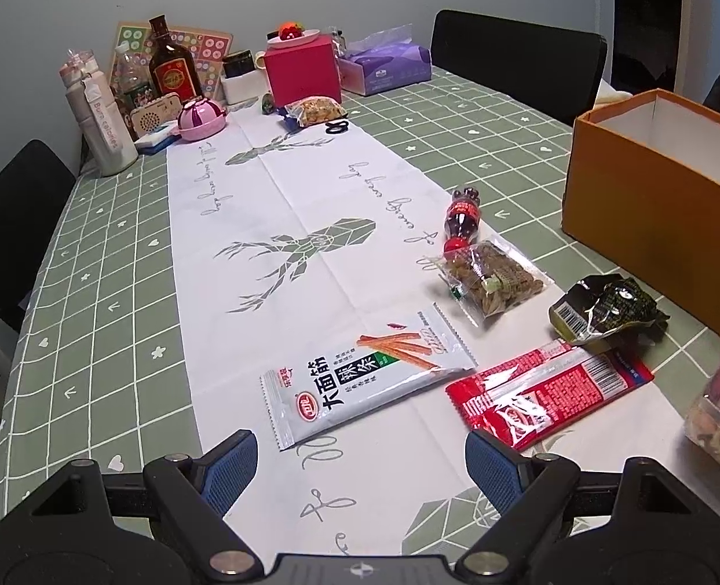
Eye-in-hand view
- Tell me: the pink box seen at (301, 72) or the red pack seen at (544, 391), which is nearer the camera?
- the red pack
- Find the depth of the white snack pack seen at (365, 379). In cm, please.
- about 28 centimetres
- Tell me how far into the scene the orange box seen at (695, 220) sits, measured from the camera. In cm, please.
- about 25 centimetres
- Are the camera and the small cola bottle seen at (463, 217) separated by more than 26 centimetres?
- yes
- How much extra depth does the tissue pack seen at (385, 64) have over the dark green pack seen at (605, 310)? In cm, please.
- about 43 centimetres
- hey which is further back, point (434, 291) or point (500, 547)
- point (434, 291)
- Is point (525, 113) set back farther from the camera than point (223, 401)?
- yes
